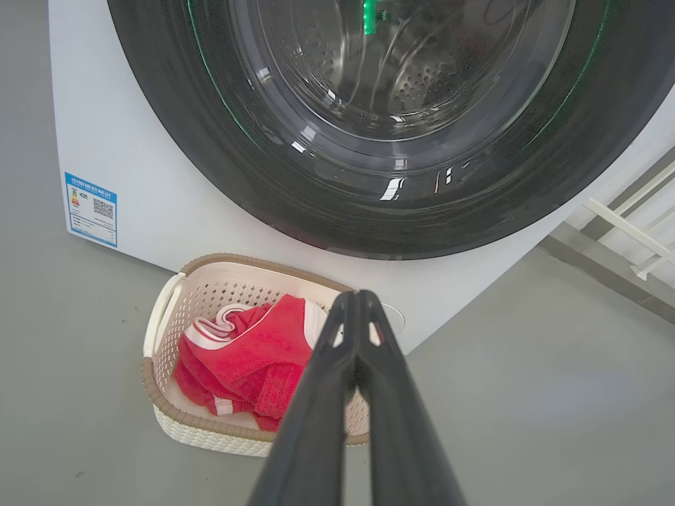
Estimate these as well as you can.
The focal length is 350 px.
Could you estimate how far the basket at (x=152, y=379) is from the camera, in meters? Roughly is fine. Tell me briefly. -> Relative to the camera, the basket at (x=152, y=379) sits at a depth of 0.35 m.
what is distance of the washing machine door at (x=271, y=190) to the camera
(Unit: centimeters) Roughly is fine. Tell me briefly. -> The camera sees the washing machine door at (x=271, y=190) at a depth of 40 cm.
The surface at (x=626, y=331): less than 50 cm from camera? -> No
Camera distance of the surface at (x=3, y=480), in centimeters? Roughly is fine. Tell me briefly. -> In camera coordinates, the surface at (x=3, y=480) has a depth of 35 cm.
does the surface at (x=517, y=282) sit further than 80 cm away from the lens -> Yes
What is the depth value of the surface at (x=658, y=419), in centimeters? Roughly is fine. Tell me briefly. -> The z-distance from the camera to the surface at (x=658, y=419) is 90 cm.
